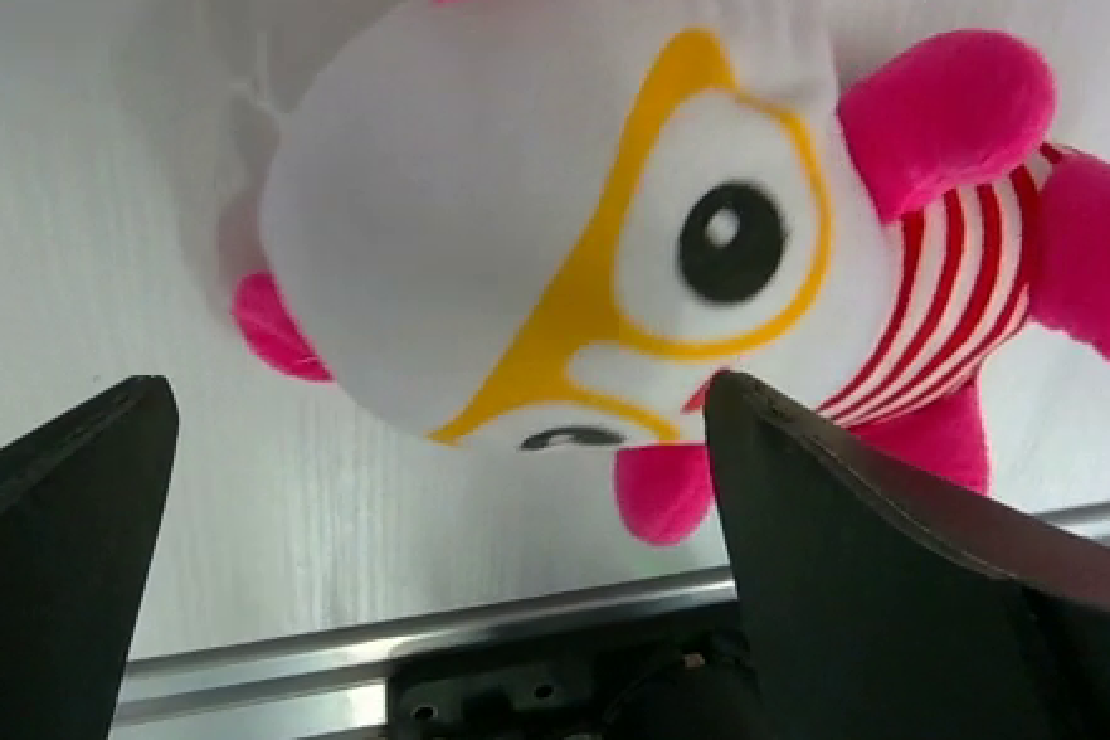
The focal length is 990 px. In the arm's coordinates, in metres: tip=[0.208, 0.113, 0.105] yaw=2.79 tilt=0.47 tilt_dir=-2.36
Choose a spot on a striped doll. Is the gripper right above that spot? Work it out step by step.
Striped doll: pixel (587, 185)
Where the gripper would land: (409, 326)
Gap right in the image ~ 0.027 m
Gap up in the image ~ 0.027 m
Image right, in the arm's axes = (cos(yaw), sin(yaw)) = (cos(2.79), sin(2.79)) = (-0.939, 0.344)
Image up, in the arm's axes = (-sin(yaw), cos(yaw)) = (-0.344, -0.939)
Move = gap right * image right + gap up * image up = 0.027 * (-0.939, 0.344) + 0.027 * (-0.344, -0.939) = (-0.035, -0.016) m
New position = tip + move = (0.208, 0.113) + (-0.035, -0.016) = (0.173, 0.097) m
Distance to move = sqrt((-0.035)**2 + (-0.016)**2) = 0.038 m
Lined up (within 0.02 m)? 0.038 >= 0.02, so no
